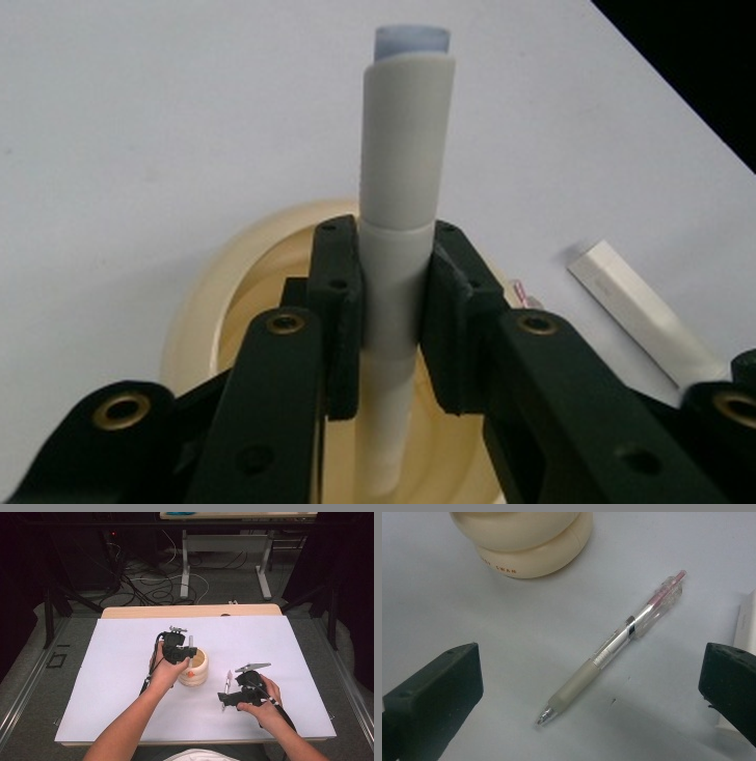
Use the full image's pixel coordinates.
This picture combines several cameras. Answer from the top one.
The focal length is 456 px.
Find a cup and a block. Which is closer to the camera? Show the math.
Cup: pixel (223, 305), depth ≈ 10.7 cm
Block: pixel (632, 305), depth ≈ 24.1 cm
Comparison: 10.7 < 24.1
Answer: cup
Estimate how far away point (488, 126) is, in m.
0.303
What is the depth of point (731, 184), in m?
0.349
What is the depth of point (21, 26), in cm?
24.4
